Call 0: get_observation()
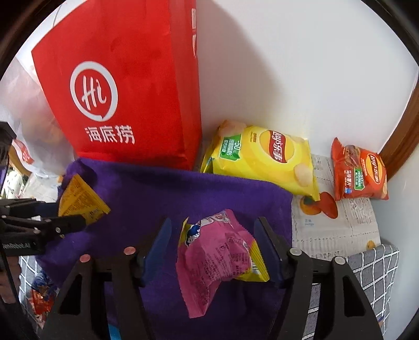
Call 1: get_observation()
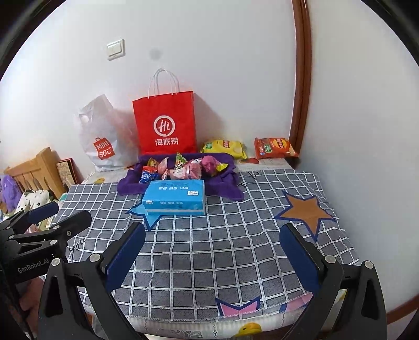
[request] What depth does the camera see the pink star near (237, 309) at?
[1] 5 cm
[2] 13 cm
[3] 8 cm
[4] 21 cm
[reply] 4
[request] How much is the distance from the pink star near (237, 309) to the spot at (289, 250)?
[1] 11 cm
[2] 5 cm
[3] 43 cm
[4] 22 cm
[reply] 4
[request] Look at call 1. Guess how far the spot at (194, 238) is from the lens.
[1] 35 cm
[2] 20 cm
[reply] 1
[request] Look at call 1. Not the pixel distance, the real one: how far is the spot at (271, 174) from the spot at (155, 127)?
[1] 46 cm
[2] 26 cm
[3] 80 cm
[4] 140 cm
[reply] 1
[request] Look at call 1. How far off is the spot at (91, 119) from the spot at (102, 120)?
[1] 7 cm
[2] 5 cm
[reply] 2
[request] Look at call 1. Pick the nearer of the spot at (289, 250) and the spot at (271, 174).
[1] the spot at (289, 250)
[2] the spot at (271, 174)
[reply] 1
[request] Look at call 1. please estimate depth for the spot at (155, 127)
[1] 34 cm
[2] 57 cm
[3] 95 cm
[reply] 2
